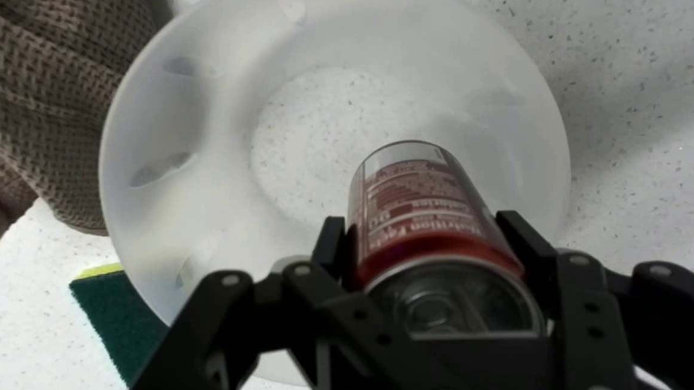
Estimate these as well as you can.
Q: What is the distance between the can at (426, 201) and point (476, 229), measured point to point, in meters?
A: Approximately 0.017 m.
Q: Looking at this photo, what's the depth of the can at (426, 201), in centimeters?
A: Close to 13.4 cm.
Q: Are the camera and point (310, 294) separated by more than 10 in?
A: no
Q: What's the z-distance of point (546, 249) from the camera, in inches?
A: I'd say 5.3 in.
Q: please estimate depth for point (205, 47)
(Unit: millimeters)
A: About 196 mm.
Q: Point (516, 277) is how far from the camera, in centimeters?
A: The depth is 11.9 cm.
